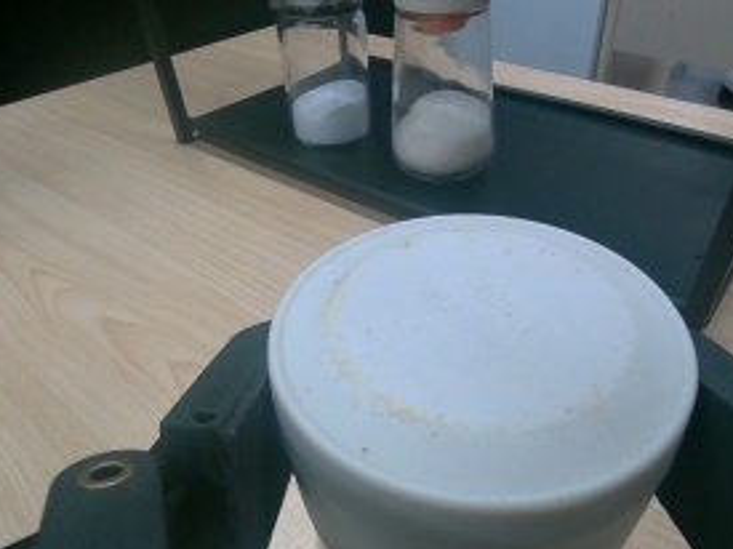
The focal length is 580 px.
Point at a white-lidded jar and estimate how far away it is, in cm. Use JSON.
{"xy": [483, 369], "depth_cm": 7.6}
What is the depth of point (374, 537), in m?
0.070
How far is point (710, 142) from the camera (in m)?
0.493
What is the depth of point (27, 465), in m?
0.272
